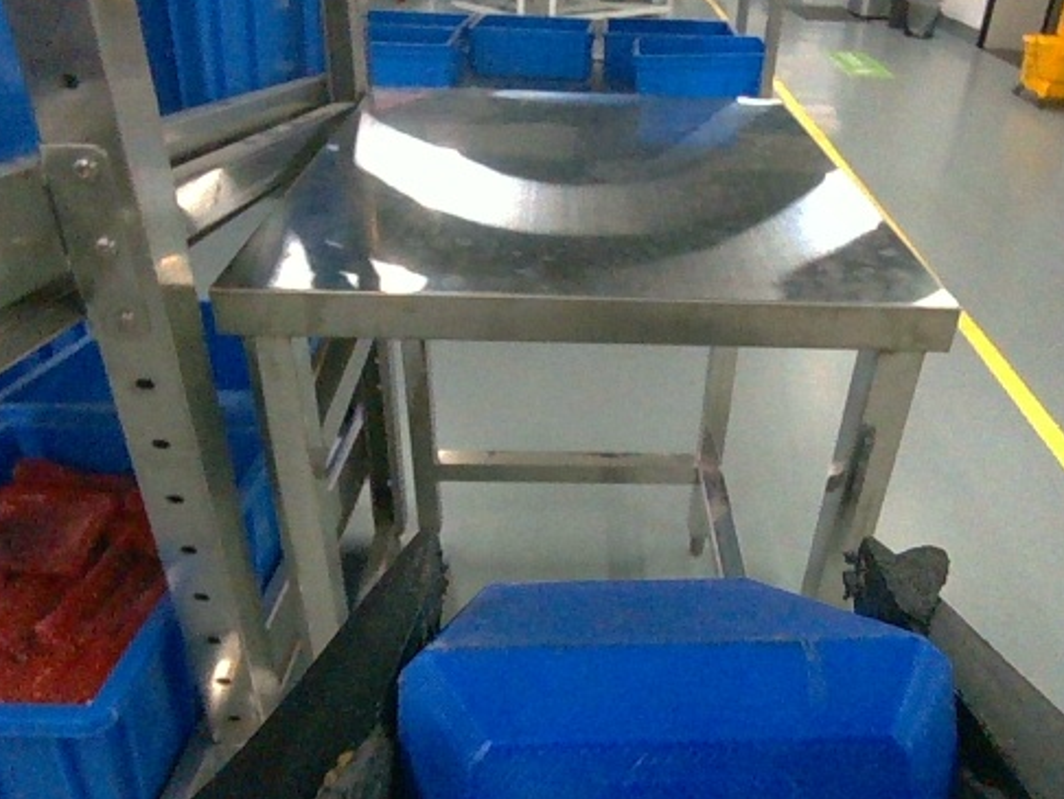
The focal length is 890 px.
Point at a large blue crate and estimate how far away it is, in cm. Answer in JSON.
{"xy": [730, 725], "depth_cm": 6.3}
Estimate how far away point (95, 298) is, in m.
0.565
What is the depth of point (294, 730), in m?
0.069
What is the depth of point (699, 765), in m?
0.062
